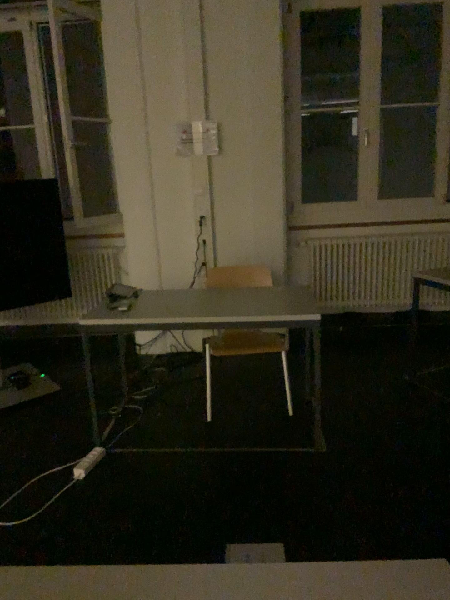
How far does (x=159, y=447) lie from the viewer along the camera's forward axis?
8.76 feet

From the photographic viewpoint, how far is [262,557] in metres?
1.85

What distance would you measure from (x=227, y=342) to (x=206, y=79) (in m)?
1.86

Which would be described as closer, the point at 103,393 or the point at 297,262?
the point at 103,393

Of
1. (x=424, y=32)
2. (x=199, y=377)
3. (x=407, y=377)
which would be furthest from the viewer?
(x=424, y=32)

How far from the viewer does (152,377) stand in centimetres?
357

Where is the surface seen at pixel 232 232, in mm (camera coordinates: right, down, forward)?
(60, -460, 3760)

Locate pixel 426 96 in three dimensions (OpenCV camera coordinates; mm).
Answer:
(1598, -1556, 3959)

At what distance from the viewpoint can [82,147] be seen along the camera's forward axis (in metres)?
4.14

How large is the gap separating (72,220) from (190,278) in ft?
4.16

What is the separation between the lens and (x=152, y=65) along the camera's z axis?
137 inches

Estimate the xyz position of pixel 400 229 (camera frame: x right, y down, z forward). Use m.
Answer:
(1.45, -0.52, 4.12)

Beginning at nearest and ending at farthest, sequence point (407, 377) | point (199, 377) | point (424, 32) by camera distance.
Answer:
point (407, 377)
point (199, 377)
point (424, 32)

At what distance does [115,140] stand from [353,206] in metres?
1.99

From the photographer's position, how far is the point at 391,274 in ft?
13.6

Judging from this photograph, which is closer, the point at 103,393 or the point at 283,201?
the point at 103,393

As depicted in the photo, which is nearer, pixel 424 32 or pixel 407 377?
pixel 407 377

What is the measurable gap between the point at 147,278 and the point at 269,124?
1.44 m

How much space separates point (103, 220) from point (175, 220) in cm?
82

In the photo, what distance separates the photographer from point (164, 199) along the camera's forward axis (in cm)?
372

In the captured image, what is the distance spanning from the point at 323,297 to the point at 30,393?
2.41 metres

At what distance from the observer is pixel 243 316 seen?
8.23 feet

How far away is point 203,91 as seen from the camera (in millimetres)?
3514
